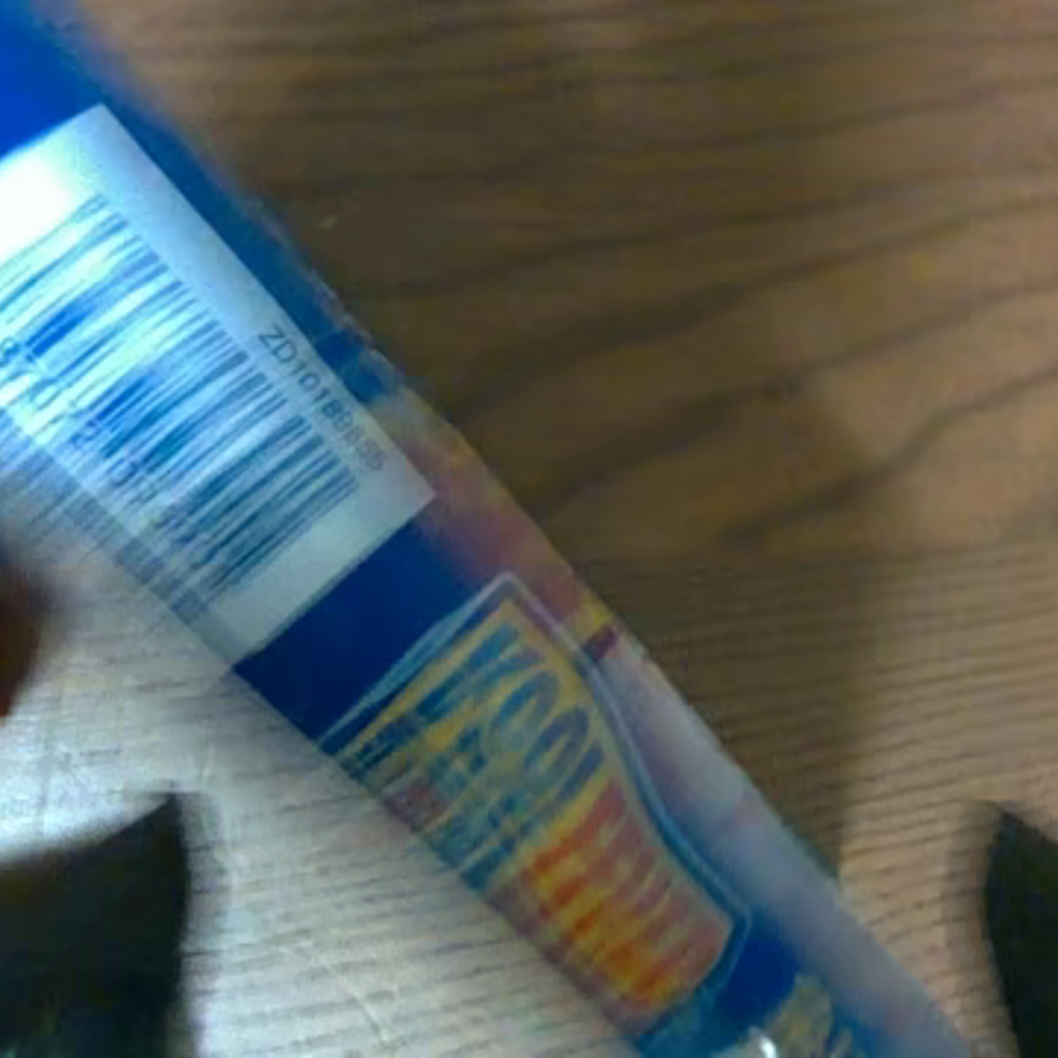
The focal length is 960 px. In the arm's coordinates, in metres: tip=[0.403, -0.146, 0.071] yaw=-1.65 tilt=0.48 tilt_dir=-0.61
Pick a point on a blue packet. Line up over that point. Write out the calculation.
Blue packet: at (107, 357)
Going straight down, the gripper lands at: (473, 709)
Error right in the image ≈ -0.039 m
Error up in the image ≈ 0.047 m
Image right, in the arm's axes = (cos(yaw), sin(yaw)) = (cos(-1.65), sin(-1.65)) = (-0.079, -0.997)
Image up, in the arm's axes = (-sin(yaw), cos(yaw)) = (0.997, -0.079)
Move = error right · image right + error up · image up = -0.039 · (-0.079, -0.997) + 0.047 · (0.997, -0.079) = (0.050, 0.035) m
Target = tip + move = (0.403, -0.146) + (0.050, 0.035) = (0.453, -0.111) m
Length of the move = √(0.050² + 0.035²) = 0.061 m
Already lined up (within 0.02 m)? 0.061 ≥ 0.02, so no
